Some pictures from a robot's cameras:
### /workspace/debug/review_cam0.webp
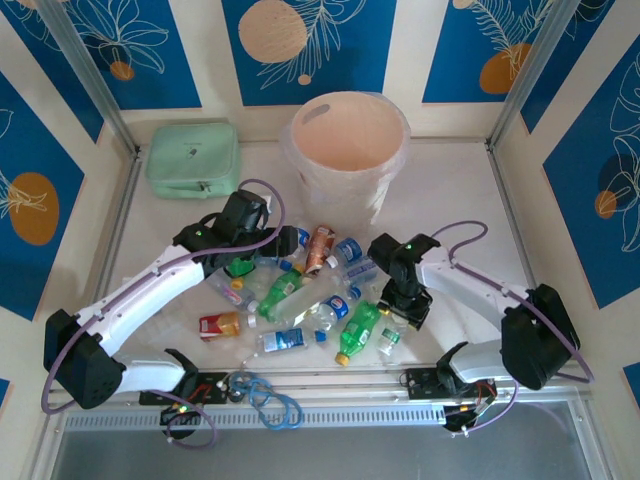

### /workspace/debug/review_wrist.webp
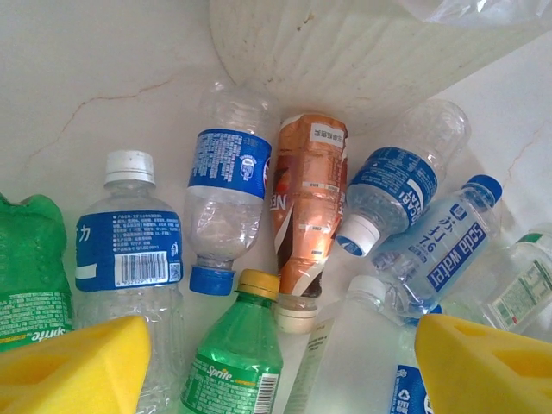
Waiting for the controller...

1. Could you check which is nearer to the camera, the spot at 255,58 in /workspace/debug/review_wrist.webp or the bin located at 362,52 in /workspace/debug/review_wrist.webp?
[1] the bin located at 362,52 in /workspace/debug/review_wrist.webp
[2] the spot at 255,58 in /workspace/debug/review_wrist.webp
1
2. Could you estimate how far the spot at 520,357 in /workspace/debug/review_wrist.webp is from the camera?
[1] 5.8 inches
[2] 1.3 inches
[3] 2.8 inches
3
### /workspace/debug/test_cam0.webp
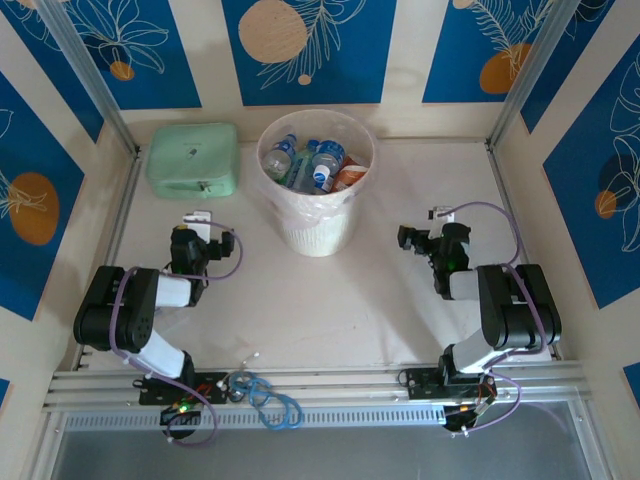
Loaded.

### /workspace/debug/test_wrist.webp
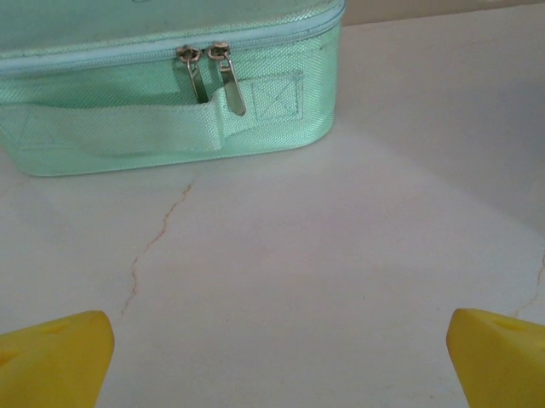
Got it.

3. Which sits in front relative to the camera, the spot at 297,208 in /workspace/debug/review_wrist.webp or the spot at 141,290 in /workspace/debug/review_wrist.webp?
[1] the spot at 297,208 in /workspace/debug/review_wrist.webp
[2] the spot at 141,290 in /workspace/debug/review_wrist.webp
2
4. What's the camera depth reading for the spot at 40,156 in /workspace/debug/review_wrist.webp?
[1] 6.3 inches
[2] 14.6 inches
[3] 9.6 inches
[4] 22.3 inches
3
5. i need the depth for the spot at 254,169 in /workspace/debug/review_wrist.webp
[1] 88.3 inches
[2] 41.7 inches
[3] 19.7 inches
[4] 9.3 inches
4
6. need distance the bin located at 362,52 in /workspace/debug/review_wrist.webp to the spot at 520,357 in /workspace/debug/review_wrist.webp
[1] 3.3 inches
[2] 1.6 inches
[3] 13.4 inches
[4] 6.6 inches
4
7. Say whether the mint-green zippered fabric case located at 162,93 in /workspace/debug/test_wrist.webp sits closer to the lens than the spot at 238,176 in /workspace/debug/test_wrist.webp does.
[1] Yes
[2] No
1
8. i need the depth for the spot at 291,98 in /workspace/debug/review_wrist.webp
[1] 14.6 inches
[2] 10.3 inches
2
